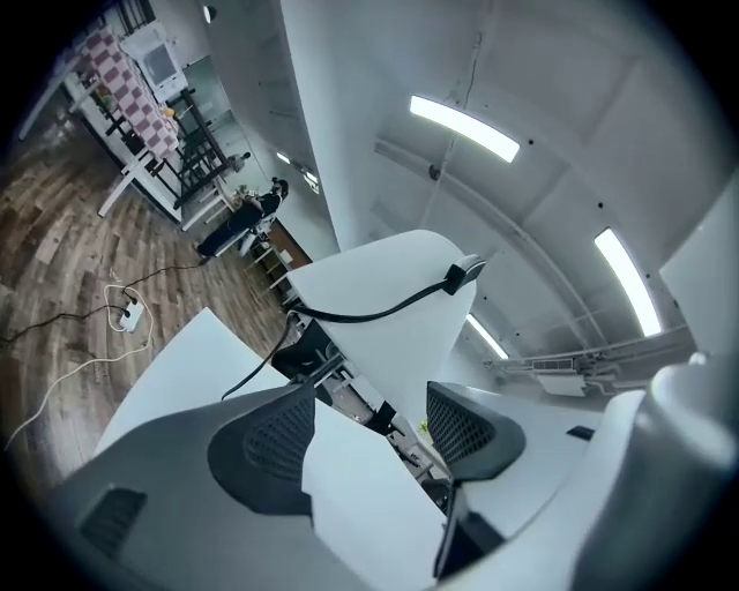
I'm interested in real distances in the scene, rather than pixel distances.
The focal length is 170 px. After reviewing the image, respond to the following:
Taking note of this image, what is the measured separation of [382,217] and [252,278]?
132.67 inches

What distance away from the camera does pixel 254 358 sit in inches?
13.94

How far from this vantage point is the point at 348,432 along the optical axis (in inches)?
19.75

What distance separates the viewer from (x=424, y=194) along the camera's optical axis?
2860 mm

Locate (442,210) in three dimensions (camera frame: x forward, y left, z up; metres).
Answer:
(2.799, -1.266, 1.533)

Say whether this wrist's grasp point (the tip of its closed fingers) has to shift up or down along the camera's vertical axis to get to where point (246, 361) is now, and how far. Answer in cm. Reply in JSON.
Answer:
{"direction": "down", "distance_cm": 8.7}

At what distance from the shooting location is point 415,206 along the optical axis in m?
3.216

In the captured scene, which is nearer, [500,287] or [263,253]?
[500,287]

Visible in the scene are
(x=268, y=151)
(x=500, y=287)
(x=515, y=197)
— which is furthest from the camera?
(x=268, y=151)

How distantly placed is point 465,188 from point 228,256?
4160 millimetres

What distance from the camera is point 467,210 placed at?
243.6cm

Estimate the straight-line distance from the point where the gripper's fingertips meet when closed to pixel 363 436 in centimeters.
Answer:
67.1

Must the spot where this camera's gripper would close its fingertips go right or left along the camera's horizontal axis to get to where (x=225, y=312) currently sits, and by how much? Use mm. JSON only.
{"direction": "left", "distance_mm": 1622}

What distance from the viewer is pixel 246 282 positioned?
283.9 centimetres

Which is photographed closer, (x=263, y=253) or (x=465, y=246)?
(x=465, y=246)

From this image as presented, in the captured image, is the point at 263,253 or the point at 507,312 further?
the point at 263,253

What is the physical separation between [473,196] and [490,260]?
1.113 meters

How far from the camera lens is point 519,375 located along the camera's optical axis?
3.328 metres

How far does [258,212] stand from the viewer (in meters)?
1.931

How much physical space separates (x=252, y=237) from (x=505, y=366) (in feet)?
18.754

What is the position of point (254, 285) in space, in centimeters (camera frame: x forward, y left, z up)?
(315.6, 235.9, 22.6)

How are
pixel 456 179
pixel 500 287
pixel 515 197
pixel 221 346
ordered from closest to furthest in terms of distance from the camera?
pixel 221 346
pixel 515 197
pixel 456 179
pixel 500 287

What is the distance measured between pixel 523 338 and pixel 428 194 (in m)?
3.424

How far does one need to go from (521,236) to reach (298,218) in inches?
220.04

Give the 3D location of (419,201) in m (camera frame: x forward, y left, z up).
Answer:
(3.041, -0.922, 1.827)

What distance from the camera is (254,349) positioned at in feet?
5.607

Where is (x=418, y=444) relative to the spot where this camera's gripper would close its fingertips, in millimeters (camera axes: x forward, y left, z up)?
(1348, -479, -1481)
